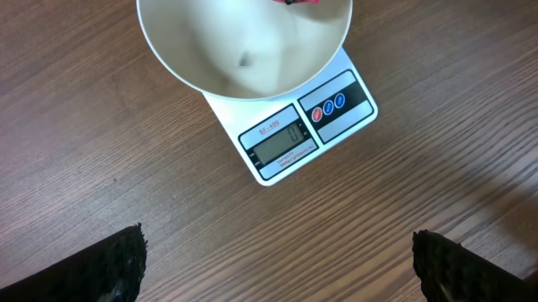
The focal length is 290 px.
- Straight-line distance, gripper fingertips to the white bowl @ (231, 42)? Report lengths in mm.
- 248 mm
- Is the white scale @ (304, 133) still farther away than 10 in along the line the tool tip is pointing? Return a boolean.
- false
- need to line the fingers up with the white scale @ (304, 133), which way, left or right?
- right
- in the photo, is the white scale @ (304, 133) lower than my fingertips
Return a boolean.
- false
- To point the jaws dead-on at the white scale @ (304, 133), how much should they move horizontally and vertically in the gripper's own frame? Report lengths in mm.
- right: 19 mm; down: 55 mm
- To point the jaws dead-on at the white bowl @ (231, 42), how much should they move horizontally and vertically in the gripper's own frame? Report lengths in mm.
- left: 56 mm; up: 33 mm
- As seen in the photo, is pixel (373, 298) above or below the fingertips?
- below
